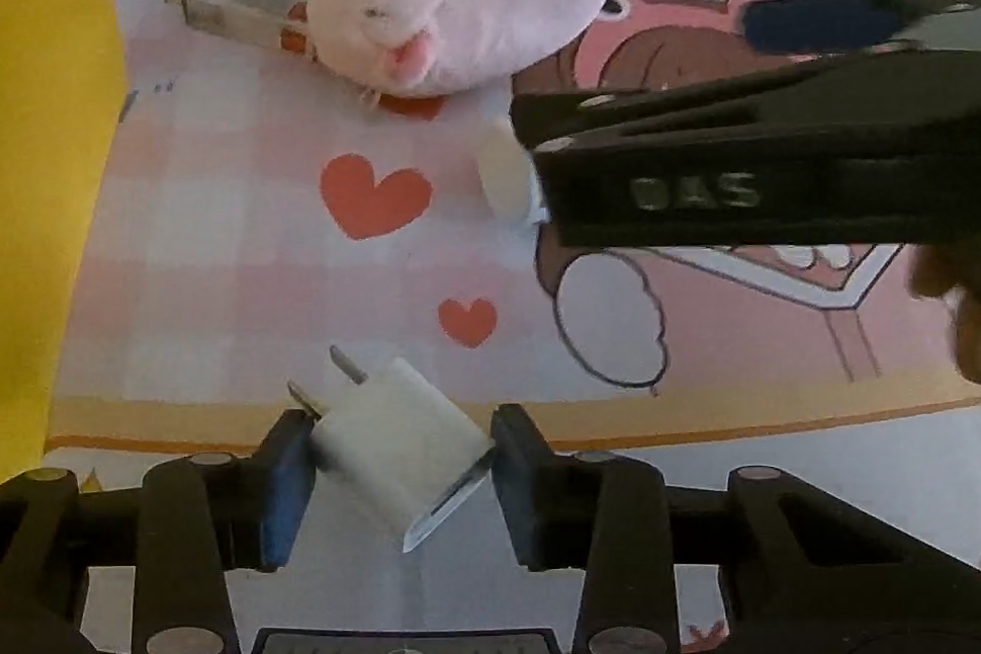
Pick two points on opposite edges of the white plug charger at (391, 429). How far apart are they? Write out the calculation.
Actual size ≈ 2.4 cm
Opposite edges: (341, 478), (434, 388)
Size in the image = √((434 − 341)² + (478 − 388)²) = 129 px
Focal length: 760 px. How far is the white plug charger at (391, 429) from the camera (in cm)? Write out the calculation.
Depth = focal length × actual size ÷ size in the image = 760 × 2.4 ÷ 129 = 14.1 cm
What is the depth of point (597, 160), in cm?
12.6
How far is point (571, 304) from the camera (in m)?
0.218
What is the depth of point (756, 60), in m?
0.310
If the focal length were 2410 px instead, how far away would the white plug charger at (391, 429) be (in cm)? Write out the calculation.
Depth = focal length × actual size ÷ size in the image = 2410 × 2.4 ÷ 129 = 44.8 cm
